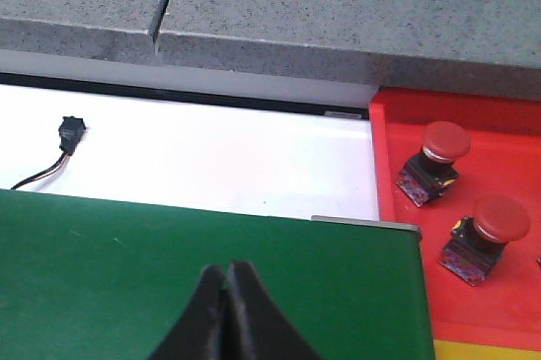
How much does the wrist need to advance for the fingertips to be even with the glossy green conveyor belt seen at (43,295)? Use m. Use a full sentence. Ignoring sideways offset, the glossy green conveyor belt seen at (43,295) is ahead of the fingertips along the gripper's pointing direction by 0.170 metres.
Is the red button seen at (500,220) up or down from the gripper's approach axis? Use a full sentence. To aim directly at the red button seen at (500,220), the end effector must shift, in its own frame, down.
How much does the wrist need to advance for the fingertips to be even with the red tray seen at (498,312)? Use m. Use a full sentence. Ignoring sideways offset, the red tray seen at (498,312) is ahead of the fingertips along the gripper's pointing direction by 0.224 metres.
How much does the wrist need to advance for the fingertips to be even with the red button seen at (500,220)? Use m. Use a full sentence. Ignoring sideways offset, the red button seen at (500,220) is ahead of the fingertips along the gripper's pointing direction by 0.215 metres.
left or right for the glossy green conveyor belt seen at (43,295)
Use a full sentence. Measured against the claw, the glossy green conveyor belt seen at (43,295) lies left.
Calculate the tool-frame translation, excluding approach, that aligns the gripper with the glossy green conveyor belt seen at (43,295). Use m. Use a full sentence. The in-plane displacement from the gripper axis to the glossy green conveyor belt seen at (43,295) amounts to 0.120 metres left and 0.117 metres down.
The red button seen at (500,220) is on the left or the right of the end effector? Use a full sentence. To bring the tool in line with the red button seen at (500,220), nudge it right.
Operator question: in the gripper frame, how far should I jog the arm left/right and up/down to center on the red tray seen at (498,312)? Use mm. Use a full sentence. The alignment correction needed for the red tray seen at (498,312) in the gripper's frame is 211 millimetres right and 168 millimetres down.
